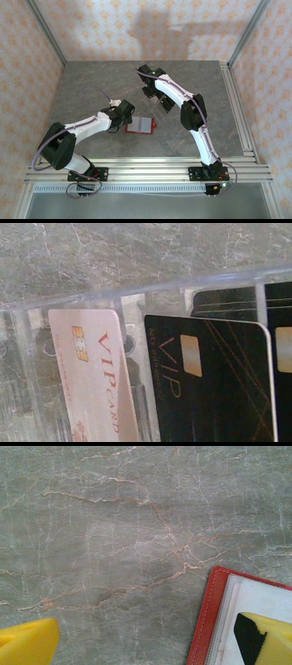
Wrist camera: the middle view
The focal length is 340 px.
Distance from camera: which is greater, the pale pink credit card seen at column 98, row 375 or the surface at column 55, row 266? surface at column 55, row 266
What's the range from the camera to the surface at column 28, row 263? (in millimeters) 148
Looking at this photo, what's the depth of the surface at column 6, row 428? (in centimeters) 15.4
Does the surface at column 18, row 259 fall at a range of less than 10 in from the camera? Yes
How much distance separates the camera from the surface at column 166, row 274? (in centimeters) 16.5
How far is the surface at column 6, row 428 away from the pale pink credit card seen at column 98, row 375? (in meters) 0.077
